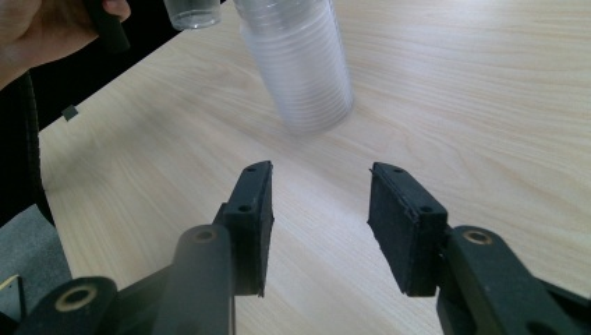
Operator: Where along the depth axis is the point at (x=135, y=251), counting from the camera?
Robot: About 24.4 cm
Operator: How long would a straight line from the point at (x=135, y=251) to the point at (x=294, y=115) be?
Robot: About 17.1 cm
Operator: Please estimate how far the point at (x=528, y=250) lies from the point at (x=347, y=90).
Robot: About 16.6 cm
